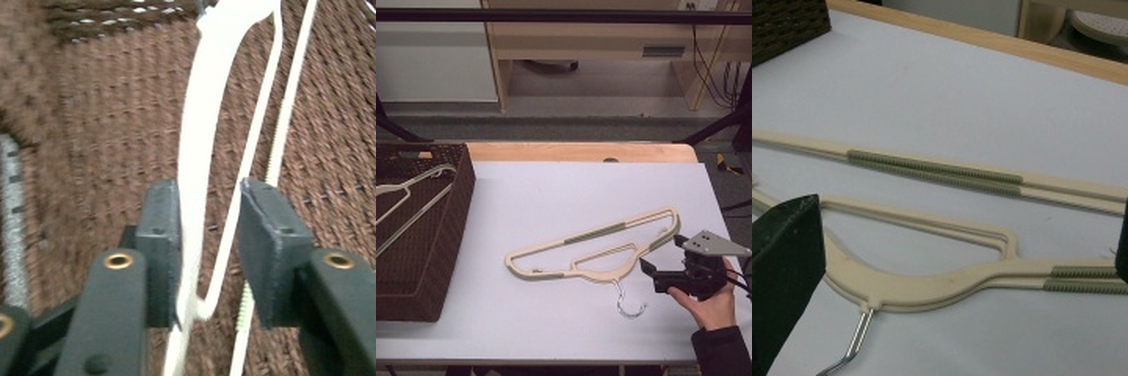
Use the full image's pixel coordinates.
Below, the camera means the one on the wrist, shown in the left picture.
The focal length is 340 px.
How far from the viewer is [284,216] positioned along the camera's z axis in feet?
0.27

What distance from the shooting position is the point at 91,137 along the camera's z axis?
0.24 metres

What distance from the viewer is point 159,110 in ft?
0.81

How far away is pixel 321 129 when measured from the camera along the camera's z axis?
0.784 ft

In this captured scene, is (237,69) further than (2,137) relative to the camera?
Yes

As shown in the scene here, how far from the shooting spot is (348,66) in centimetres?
25.9

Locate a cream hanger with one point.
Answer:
(202, 133)

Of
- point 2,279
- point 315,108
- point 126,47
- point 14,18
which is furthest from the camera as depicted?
point 126,47

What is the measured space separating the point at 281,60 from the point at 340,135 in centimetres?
7.5

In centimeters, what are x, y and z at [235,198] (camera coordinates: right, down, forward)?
(3.1, 0.7, 22.3)

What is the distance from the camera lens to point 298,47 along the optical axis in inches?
10.51

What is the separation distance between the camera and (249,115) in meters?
0.24

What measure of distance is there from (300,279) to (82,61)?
0.25m

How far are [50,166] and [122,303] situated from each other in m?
0.14

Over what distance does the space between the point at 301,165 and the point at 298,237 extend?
6.44 inches

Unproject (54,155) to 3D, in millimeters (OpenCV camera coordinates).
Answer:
(-77, -18, 193)

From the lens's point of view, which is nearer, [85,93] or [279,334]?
[279,334]

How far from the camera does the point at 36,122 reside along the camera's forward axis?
0.583 ft
